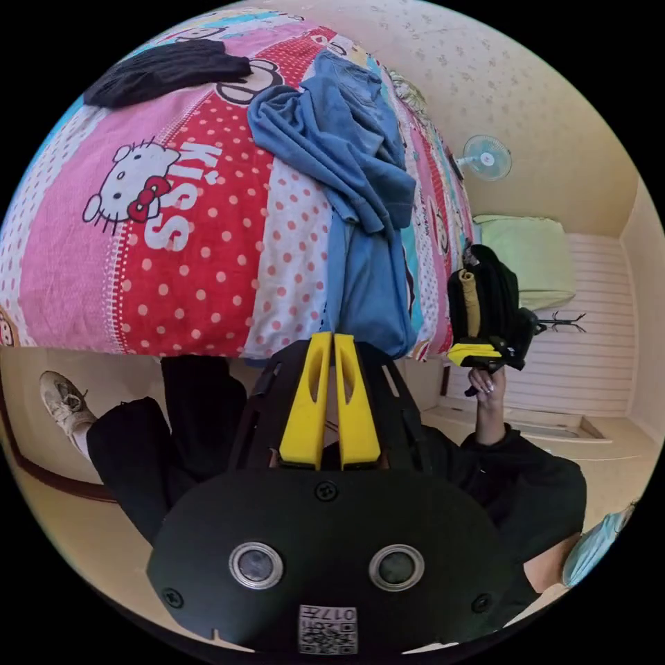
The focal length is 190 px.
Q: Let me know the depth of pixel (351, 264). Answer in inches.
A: 9.2 in
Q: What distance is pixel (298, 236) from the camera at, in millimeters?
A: 178 mm
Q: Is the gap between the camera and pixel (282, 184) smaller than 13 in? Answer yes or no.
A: Yes
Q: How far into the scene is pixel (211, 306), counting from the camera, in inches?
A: 5.5 in
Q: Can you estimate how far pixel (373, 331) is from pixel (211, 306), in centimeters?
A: 20.3 cm
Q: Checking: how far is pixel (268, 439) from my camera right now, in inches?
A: 2.6 in
